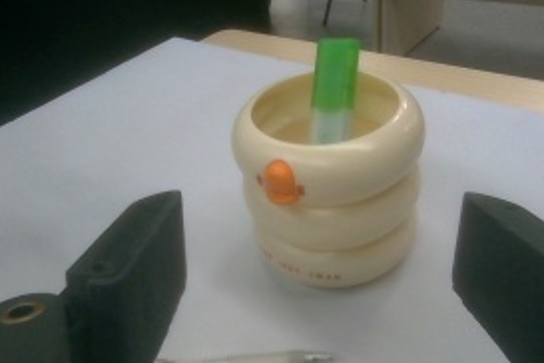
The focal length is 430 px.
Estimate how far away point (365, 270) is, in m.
0.240
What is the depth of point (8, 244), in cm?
32.5
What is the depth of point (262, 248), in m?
0.262
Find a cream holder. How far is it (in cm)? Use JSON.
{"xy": [331, 194], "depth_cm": 20.3}
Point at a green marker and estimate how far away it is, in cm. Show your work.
Location: (337, 50)
Edges: (314, 89), (356, 93)
Size in pixels = sqrt((356 - 314)**2 + (93 - 89)**2) = 42 px
Real size ~ 2.3 cm
Depth = focal length * real size / size in pixels = 430 * 2.3 / 42 = 23.5 cm
